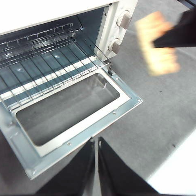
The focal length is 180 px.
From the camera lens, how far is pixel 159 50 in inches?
12.29

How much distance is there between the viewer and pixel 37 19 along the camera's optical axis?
10.75 inches

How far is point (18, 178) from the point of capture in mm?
336

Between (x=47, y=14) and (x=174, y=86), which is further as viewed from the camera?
(x=174, y=86)

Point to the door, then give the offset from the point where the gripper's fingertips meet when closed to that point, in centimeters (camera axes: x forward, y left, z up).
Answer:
(126,95), offset (31.9, -6.8, 3.5)

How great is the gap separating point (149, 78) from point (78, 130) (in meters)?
0.294

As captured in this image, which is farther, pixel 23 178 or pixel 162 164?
pixel 162 164

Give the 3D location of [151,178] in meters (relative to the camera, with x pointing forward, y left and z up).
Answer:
(0.387, -0.111, -0.167)

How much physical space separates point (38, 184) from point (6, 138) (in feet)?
0.335

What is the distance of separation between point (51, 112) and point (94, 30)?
21.3cm

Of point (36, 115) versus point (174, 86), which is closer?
point (36, 115)

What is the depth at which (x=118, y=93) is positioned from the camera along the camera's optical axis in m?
0.452

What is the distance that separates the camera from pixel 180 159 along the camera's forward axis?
1.396 ft

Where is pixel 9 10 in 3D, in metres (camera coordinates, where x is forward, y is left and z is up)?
(0.253, 0.120, 0.119)

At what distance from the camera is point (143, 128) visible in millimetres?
451

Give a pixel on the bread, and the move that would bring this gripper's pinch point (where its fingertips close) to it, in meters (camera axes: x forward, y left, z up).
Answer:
[160, 61], offset (0.194, -0.106, 0.092)

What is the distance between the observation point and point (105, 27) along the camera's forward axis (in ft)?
1.315

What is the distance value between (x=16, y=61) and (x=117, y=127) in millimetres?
278

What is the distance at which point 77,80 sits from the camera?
0.443m
